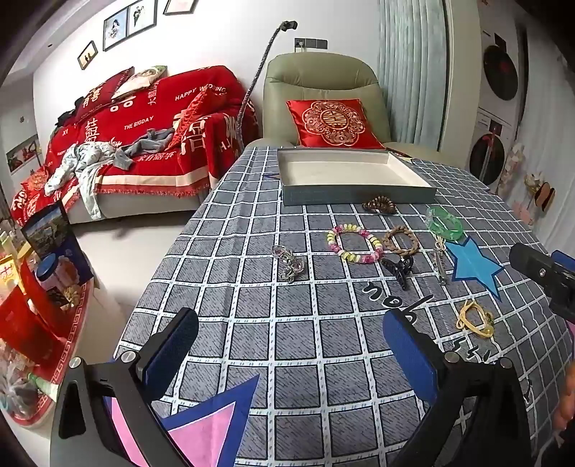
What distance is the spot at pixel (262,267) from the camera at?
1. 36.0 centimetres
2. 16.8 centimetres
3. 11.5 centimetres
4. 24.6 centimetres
4
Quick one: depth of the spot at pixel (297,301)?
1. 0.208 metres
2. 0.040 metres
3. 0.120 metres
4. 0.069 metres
1
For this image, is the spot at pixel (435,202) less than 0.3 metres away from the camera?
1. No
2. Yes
1
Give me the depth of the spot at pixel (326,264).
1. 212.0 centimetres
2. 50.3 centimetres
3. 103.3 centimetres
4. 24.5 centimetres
4
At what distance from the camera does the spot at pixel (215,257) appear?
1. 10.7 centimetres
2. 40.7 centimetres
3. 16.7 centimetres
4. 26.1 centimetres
4
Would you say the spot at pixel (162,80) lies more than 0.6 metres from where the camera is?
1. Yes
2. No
1
